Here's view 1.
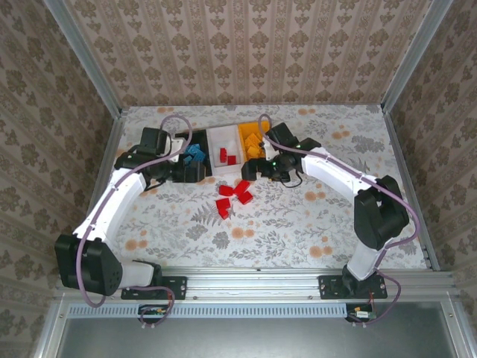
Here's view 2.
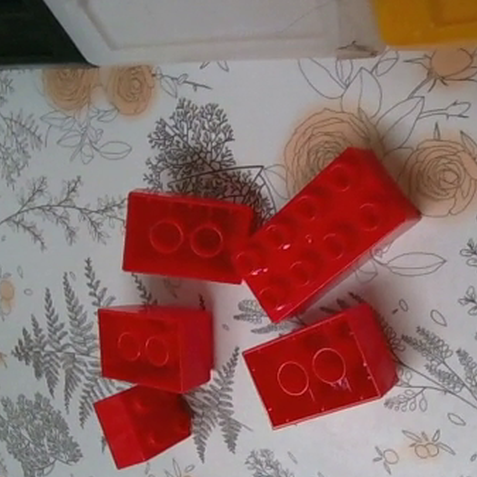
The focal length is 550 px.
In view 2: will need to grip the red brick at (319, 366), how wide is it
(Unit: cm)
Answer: 3.2 cm.
